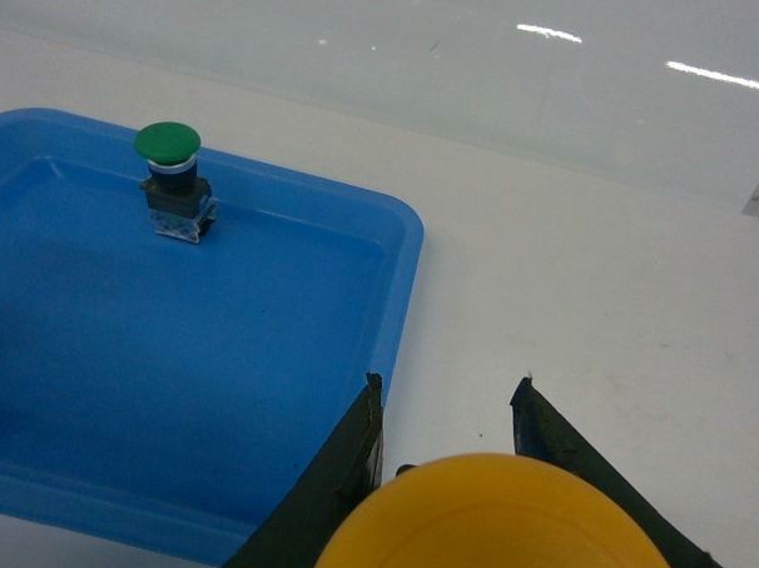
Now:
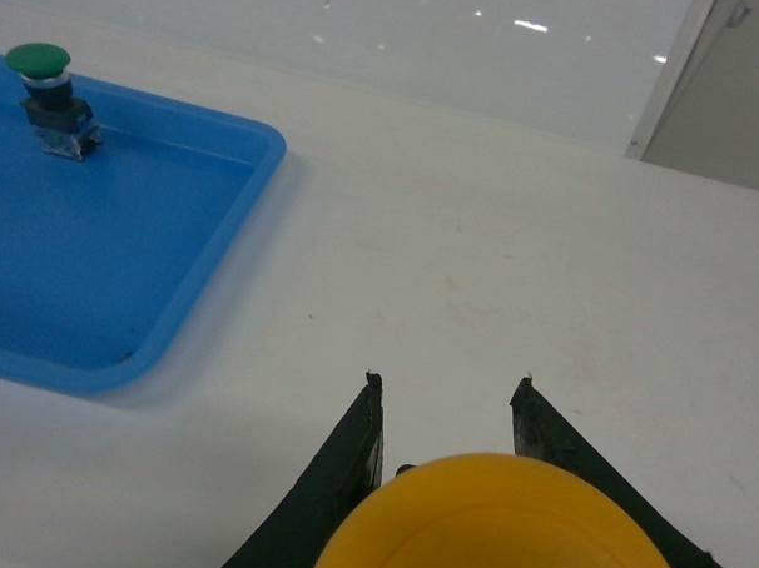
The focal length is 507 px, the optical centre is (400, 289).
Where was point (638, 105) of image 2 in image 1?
out of view
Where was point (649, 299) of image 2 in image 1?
out of view
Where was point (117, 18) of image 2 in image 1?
[201, 63]
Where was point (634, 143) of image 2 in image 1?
[755, 198]
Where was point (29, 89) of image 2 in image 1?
[154, 173]
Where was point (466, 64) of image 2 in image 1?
[580, 114]
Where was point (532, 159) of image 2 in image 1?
[657, 220]
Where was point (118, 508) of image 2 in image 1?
out of view
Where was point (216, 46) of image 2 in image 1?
[306, 93]
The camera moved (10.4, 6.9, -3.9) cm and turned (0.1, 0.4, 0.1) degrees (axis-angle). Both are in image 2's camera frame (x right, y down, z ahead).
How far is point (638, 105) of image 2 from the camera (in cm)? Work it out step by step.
Same point in image 1: out of view, so can't triangulate
Depth ≈ 54.7 cm
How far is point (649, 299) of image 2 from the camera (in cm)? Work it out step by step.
Same point in image 1: out of view, so can't triangulate
Depth ≈ 41.0 cm
